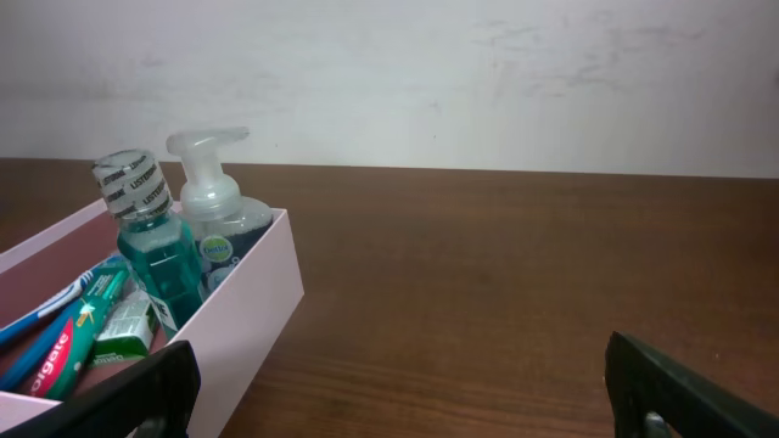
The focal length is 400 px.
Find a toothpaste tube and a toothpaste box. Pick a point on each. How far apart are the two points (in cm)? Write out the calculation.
Toothpaste tube: at (68, 353), depth ≈ 28.1 cm
Toothpaste box: at (123, 341), depth ≈ 30.1 cm
Offset across the image ≈ 2.6 cm
Depth offset = 30.1 - 28.1 = 2.0 cm
Distance = sqrt(offset across the image^2 + depth offset^2) = sqrt(2.6^2 + 2.0^2) = 3.3 cm
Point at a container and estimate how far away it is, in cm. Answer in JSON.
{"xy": [231, 332], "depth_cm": 26.4}
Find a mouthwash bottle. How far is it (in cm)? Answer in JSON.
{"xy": [155, 242], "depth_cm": 21.6}
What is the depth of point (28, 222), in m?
0.537
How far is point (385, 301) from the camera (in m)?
0.363
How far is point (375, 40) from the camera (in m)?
0.551
